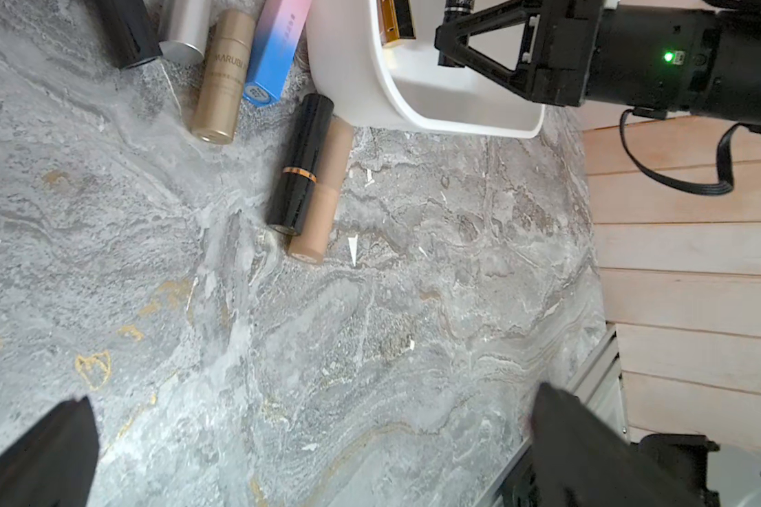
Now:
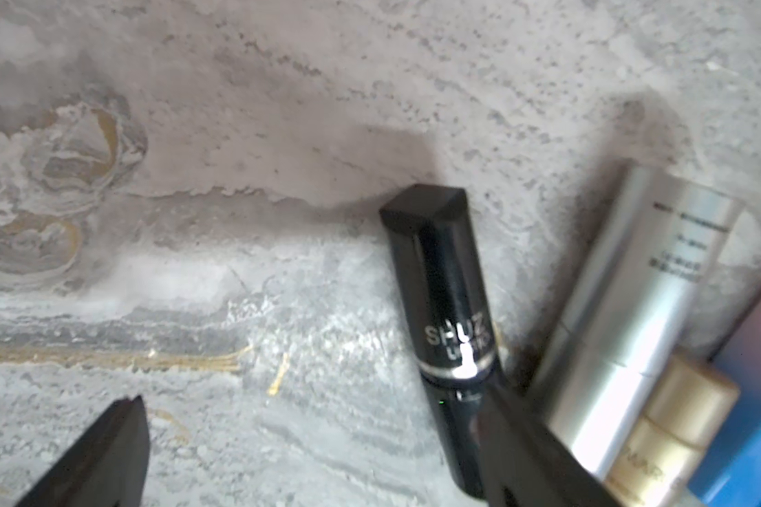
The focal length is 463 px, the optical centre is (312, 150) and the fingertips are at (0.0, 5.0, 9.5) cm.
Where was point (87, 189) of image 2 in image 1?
out of view
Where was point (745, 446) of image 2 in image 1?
[265, 48]
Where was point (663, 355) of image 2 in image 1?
out of view
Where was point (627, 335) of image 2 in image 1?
out of view
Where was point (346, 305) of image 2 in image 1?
out of view
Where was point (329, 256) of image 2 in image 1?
out of view
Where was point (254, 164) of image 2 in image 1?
out of view
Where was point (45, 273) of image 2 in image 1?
out of view
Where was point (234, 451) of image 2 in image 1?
out of view
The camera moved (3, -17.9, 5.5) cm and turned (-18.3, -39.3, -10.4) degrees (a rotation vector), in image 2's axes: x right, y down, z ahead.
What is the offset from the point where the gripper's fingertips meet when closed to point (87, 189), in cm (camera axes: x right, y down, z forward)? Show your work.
In image 1: out of view, so can't triangulate
Estimated depth ≈ 10.7 cm
Right of the camera = (x - centre x) · depth / focal length = (87 - 312) · 10.7 / 463 = -5.2 cm
Down from the camera = (y - centre y) · depth / focal length = (189 - 150) · 10.7 / 463 = 0.9 cm
Offset = (right, down, depth) - fingertips = (-5.2, 0.9, 10.7) - (0.0, 5.0, 9.5) = (-5.2, -4.1, 1.2) cm
If I closed now, would that point be between the fingertips? no
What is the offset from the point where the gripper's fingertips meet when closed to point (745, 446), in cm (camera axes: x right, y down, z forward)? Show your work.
In image 1: (265, 48)
Lens distortion: small
Corrected for the turn = (265, 48) rotated by (18.3, 39.3, 10.4) degrees = (691, -151)
Disparity in y = -151 - 446 = -597 px
Pixels from centre = -151 - 150 = -301 px
Depth = (focal length · move down - pixels from centre · move ahead) / disparity = (463 · (-17.9) - (-301) · 5.5) / (-597) = (-8287.7 - (-1655.5)) / (-597) = -6632.2 / (-597) = 11.1 cm
Right of the camera ≈ 10.5 cm
Down from the camera ≈ 6.7 cm
Offset = (right, down, depth) - fingertips = (10.5, 6.7, 11.1) - (0.0, 5.0, 9.5) = (10.5, 1.7, 1.6) cm
If I closed now, would that point be between the fingertips? no
